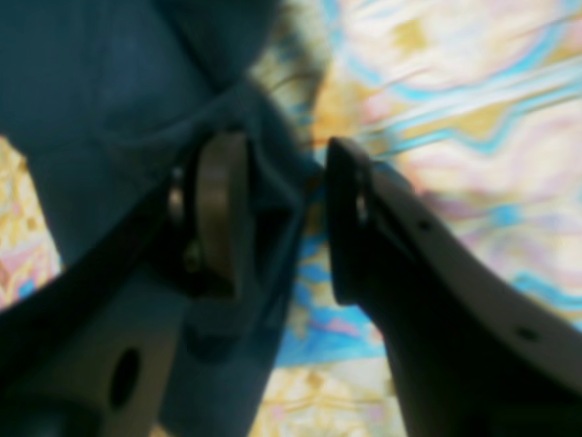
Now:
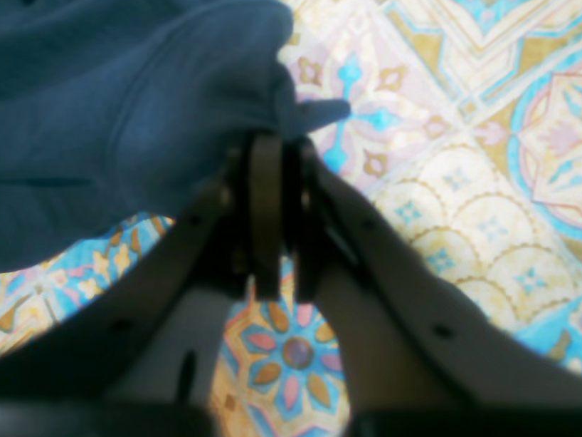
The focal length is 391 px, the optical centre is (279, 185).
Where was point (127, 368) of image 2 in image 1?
on the gripper
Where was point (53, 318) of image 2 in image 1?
hidden
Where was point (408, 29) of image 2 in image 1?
out of view
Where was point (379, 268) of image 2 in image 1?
on the gripper
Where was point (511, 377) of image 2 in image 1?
on the gripper
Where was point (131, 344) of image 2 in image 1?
on the gripper
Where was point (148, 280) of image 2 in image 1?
on the gripper
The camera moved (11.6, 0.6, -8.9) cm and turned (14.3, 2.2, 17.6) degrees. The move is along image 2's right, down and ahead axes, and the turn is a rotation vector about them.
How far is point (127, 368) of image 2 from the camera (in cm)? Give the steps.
In image 1: it moves with the camera, so can't triangulate
Depth by eye: about 5.1 cm
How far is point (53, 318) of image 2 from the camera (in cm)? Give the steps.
In image 1: hidden, so can't triangulate
Depth by eye: about 26.1 cm
